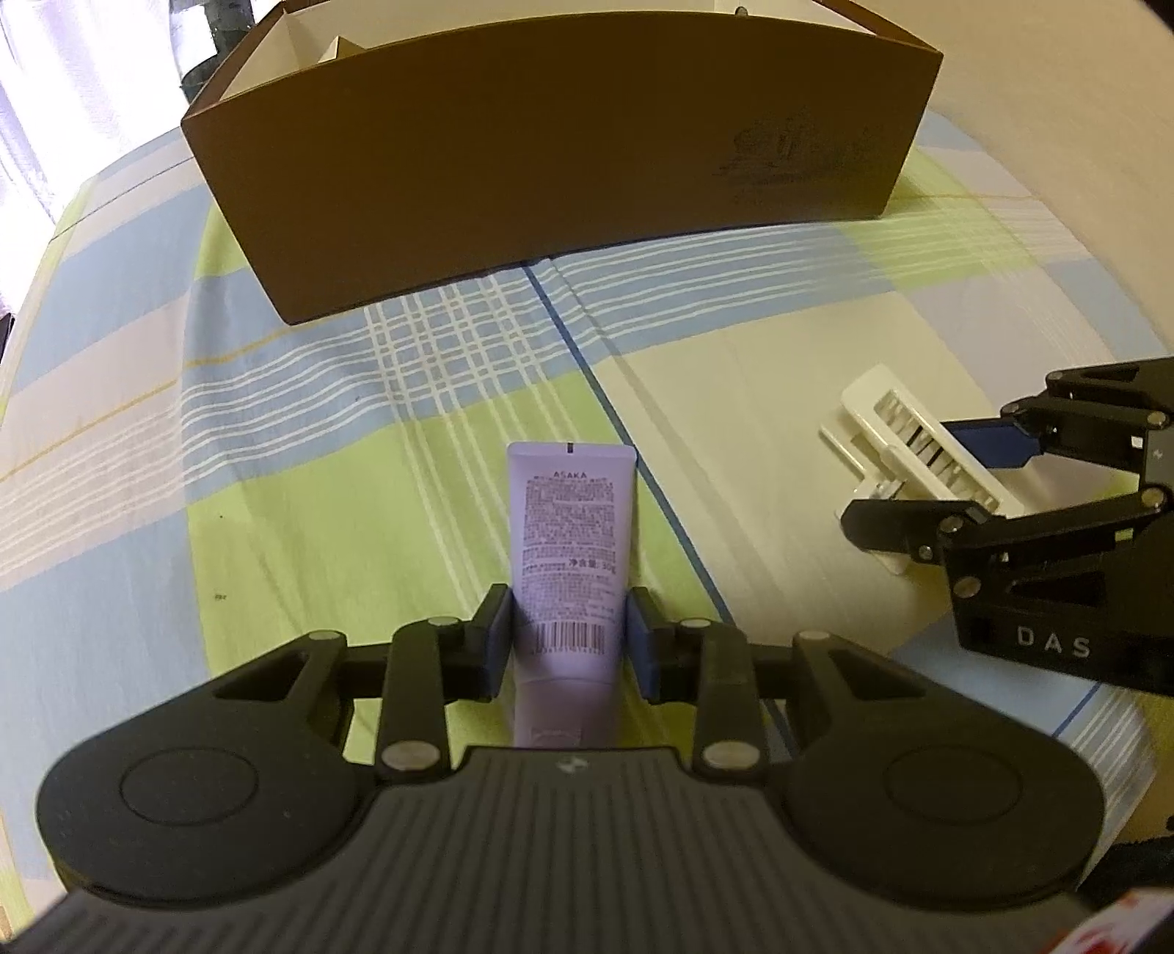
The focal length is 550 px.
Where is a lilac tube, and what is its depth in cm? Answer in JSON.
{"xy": [569, 492], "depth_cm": 16.8}
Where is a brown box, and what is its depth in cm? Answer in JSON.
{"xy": [393, 147], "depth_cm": 17.2}
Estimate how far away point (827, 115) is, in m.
0.198
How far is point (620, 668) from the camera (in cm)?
14.4
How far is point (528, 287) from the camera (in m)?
0.239
